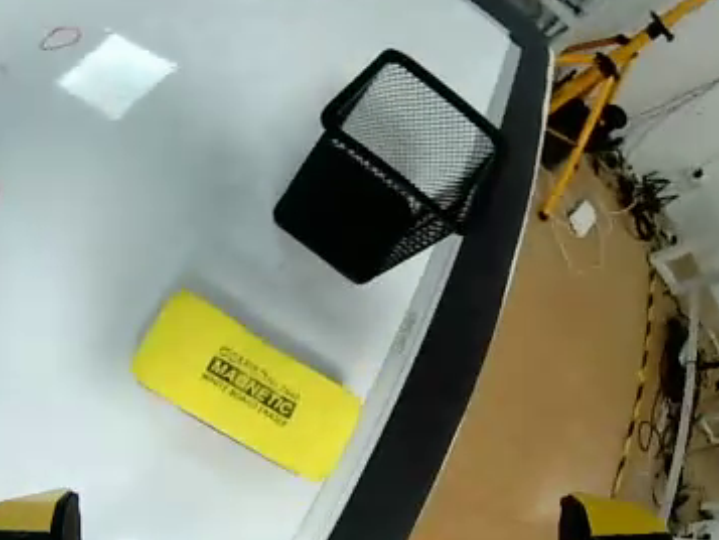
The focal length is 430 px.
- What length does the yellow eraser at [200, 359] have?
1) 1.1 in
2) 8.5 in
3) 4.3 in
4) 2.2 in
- 3
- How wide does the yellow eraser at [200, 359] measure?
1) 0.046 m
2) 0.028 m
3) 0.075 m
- 1
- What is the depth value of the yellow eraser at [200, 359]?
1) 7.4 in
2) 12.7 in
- 1
